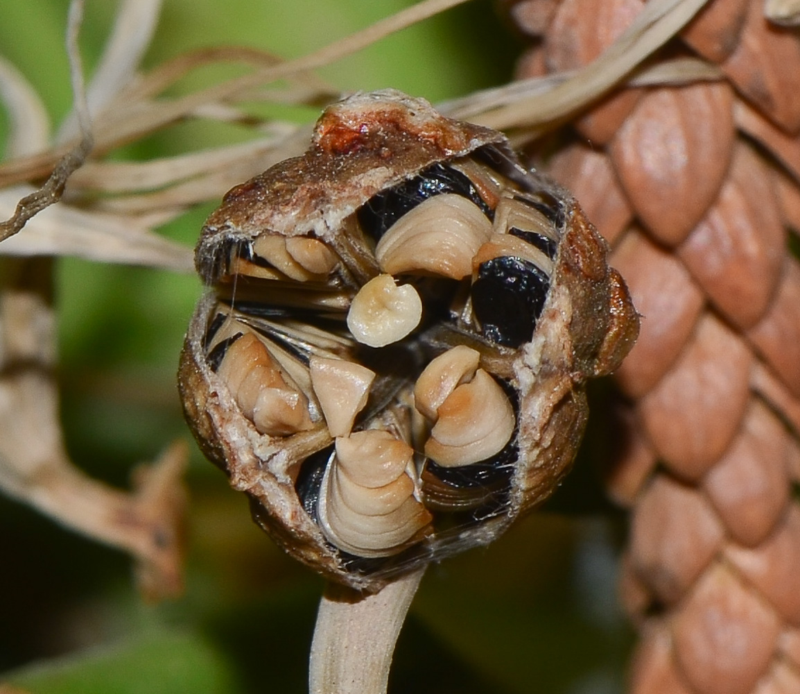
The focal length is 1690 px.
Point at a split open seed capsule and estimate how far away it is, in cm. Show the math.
Location: (399, 338)
Edges: (331, 578), (459, 125)
Size in the image = sqrt((459 - 331)^2 + (578 - 125)^2) = 471 px
True size: about 2.2 cm
Depth = focal length * true size / size in the image = 1690 * 2.2 / 471 = 7.9 cm
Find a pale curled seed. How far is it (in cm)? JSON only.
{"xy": [370, 495], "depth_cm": 7.7}
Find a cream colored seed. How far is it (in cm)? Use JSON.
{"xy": [435, 238], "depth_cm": 7.8}
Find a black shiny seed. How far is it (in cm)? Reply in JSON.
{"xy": [413, 196], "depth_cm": 8.1}
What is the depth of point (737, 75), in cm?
9.8
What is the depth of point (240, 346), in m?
0.080
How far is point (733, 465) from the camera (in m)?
0.107
